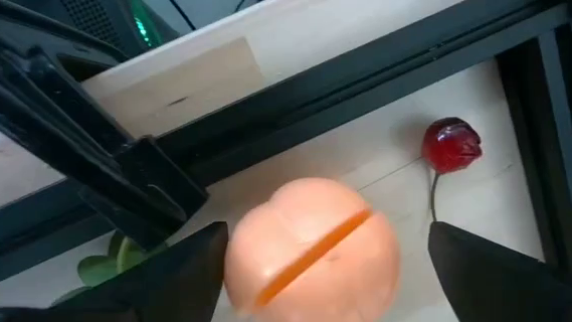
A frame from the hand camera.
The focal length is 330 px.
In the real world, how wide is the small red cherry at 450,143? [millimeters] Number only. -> 19
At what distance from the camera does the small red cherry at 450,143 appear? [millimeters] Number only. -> 118
